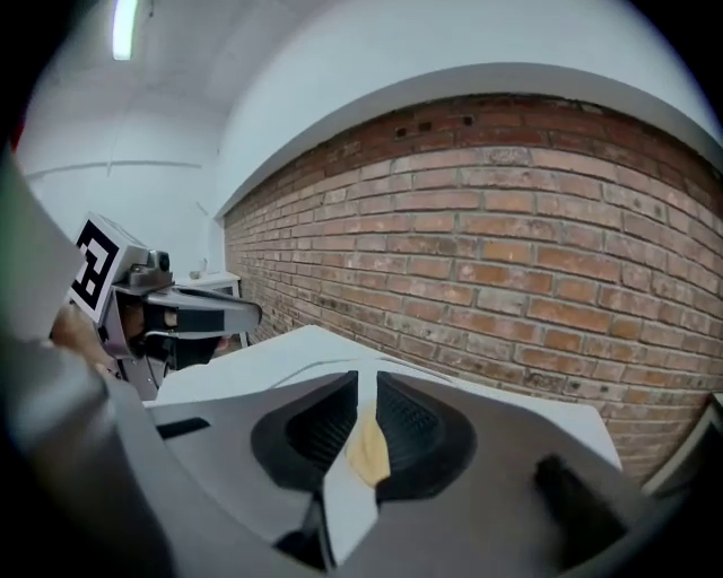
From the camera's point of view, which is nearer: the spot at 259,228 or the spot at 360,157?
The spot at 360,157.
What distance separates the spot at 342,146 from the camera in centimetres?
54.2 cm.
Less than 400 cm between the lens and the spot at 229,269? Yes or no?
Yes.
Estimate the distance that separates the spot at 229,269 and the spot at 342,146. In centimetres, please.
191.7 cm.
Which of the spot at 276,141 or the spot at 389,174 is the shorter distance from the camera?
The spot at 389,174.
